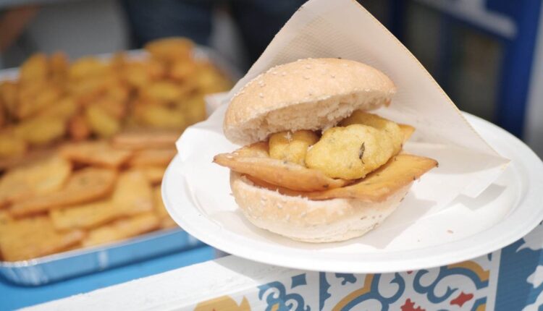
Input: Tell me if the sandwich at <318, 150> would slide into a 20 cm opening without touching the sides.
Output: yes
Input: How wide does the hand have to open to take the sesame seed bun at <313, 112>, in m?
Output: Probably around 0.097 m.
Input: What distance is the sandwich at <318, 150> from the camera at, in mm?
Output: Roughly 453 mm.
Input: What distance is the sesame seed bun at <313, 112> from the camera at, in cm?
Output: 46.7 cm.
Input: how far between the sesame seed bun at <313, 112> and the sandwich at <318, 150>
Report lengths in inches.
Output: 1.0 in
